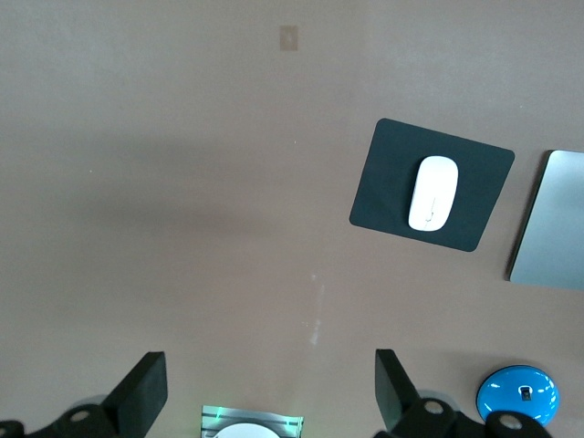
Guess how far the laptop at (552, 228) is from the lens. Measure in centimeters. It's roughly 53.4 cm from the lens.
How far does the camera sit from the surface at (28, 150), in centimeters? Around 52.0 cm.
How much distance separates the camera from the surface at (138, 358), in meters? Roughly 0.637 m from the viewpoint.
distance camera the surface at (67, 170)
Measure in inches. Roughly 20.8 in from the viewpoint.
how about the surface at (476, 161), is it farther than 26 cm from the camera Yes
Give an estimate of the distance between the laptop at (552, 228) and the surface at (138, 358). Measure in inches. About 28.5 in, straight-line.
